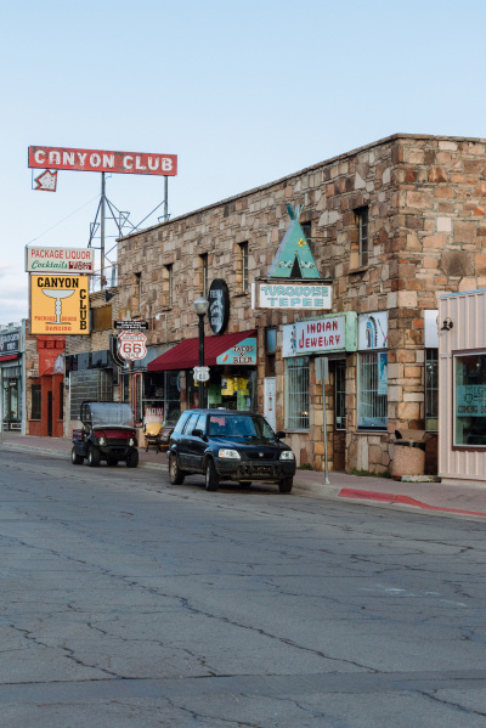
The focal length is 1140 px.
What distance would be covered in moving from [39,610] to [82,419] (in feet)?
79.5

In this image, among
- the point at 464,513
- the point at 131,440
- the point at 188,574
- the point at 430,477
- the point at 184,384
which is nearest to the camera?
the point at 188,574

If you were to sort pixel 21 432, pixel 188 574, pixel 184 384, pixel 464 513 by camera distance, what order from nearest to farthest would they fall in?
pixel 188 574 → pixel 464 513 → pixel 184 384 → pixel 21 432

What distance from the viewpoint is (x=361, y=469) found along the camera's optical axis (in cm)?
2763

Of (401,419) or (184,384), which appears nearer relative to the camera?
(401,419)

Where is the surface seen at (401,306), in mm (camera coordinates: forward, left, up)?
(25952, -3603, 1298)

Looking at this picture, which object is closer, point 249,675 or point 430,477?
point 249,675

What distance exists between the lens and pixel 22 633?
859cm

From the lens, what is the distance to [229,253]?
35279 mm

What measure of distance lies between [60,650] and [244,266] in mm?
27285

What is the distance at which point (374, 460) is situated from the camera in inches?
1063

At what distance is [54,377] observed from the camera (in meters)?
58.1

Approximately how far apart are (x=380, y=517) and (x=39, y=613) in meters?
10.3

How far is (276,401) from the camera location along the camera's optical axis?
32.3 m

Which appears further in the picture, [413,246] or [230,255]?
[230,255]

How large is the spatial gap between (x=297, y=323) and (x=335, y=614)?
2137cm

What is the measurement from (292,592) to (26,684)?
411cm

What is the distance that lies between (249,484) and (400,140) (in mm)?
8551

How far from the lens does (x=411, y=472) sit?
83.1 ft

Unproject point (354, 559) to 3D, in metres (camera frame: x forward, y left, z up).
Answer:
(13.21, -1.29, -2.26)

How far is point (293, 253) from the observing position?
28.8 m

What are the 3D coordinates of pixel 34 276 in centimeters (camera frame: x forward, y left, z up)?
(5019, 916, 384)

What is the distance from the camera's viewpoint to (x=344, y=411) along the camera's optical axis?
29438 millimetres
